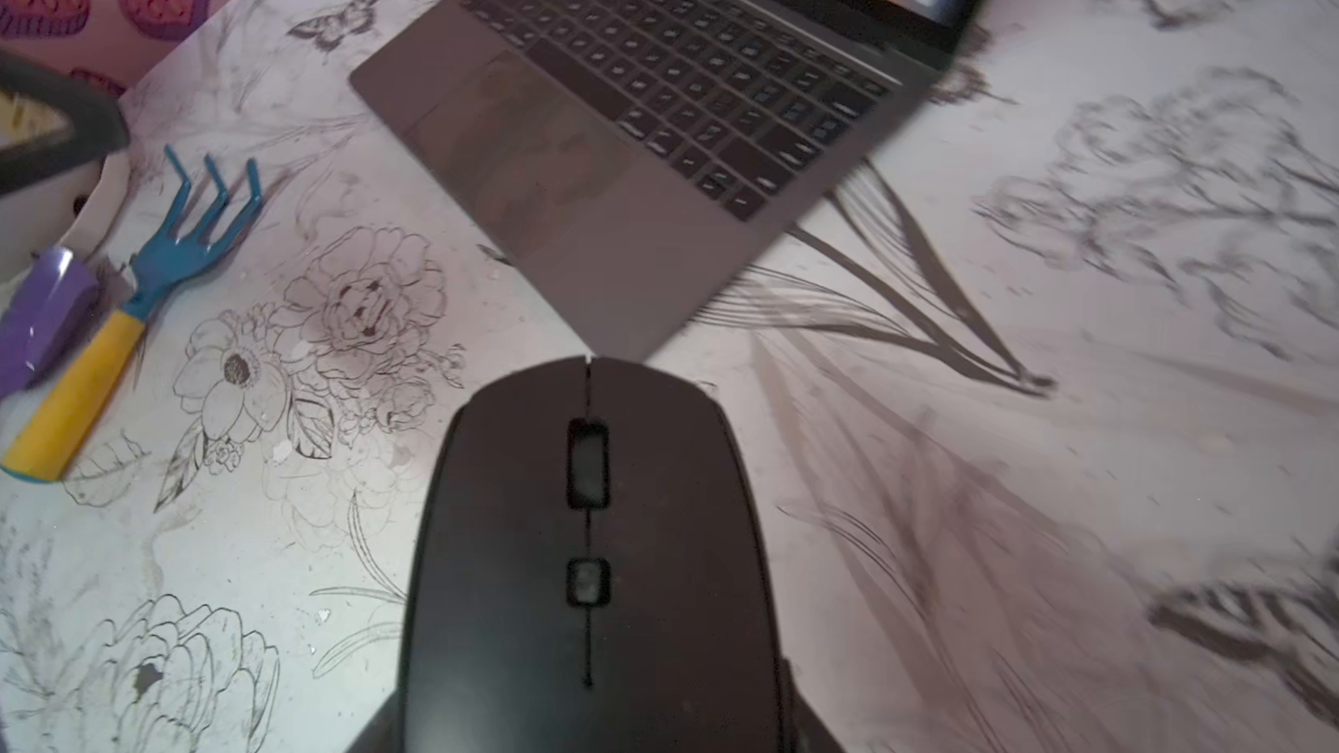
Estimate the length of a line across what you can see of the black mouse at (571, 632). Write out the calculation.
Physical size ~ 5.6 cm
Edges: (405, 632), (777, 632)
Size in pixels = 777 - 405 = 372 px
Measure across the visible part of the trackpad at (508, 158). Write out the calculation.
Physical size ~ 8.8 cm
Edges: (461, 204), (571, 98)
Size in pixels = sqrt((571 - 461)**2 + (204 - 98)**2) = 153 px
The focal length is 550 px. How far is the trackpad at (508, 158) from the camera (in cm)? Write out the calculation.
Depth = focal length * physical size / size in pixels = 550 * 8.8 / 153 = 31.6 cm
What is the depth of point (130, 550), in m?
0.29
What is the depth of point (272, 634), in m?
0.25
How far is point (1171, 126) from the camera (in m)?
0.24
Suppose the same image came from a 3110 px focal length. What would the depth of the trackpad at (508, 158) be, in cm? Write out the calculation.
Depth = focal length * physical size / size in pixels = 3110 * 8.8 / 153 = 178.9 cm
